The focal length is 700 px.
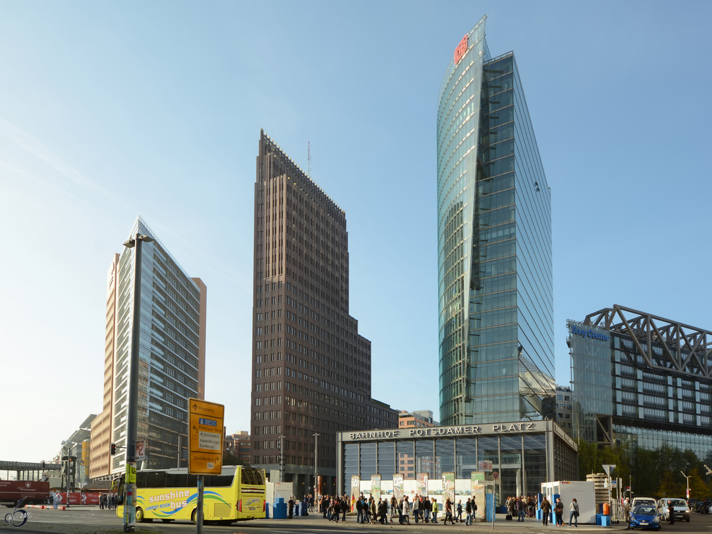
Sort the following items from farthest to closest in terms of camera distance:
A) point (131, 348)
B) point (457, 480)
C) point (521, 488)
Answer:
point (521, 488)
point (457, 480)
point (131, 348)

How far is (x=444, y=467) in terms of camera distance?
64.1 metres

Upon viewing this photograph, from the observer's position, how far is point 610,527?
4266 cm

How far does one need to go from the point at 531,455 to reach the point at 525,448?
0.78 metres

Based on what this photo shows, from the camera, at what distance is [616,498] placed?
61.5 m

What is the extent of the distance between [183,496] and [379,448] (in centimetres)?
2913

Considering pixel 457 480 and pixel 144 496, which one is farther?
pixel 457 480

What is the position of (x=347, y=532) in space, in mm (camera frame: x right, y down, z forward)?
(-416, 12843, 34062)

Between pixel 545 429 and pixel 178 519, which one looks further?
pixel 545 429

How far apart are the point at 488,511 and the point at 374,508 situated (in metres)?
8.64

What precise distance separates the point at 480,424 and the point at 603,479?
1370 cm

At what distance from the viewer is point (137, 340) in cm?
3083

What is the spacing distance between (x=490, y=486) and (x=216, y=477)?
21.2 m

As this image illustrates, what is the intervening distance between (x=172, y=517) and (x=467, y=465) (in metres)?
30.4

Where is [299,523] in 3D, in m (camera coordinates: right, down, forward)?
(-3.53, 16.15, 44.31)

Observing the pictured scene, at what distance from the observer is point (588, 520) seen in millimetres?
44312

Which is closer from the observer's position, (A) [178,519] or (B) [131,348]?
(B) [131,348]

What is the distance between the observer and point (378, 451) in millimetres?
67188

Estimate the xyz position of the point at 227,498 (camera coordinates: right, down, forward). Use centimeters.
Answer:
(-713, 1283, 3909)

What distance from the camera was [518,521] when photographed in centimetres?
5103

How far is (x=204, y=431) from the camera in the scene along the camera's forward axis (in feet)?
68.6

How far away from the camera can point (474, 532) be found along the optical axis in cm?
3638

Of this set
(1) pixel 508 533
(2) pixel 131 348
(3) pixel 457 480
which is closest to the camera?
(2) pixel 131 348
